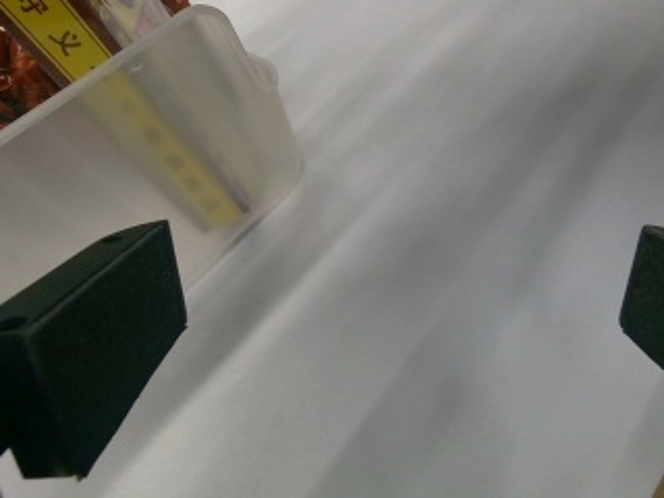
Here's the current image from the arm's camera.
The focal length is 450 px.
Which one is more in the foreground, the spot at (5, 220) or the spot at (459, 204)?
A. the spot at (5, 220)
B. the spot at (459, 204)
A. the spot at (5, 220)
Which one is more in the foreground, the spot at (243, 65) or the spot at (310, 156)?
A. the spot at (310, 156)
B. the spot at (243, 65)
B. the spot at (243, 65)
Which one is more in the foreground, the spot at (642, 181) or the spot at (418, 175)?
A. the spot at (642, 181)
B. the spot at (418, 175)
A. the spot at (642, 181)
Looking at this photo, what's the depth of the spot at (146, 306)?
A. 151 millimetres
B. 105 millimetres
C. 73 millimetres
C. 73 millimetres
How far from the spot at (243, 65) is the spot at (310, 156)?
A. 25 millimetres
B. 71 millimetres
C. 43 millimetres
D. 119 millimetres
B. 71 millimetres
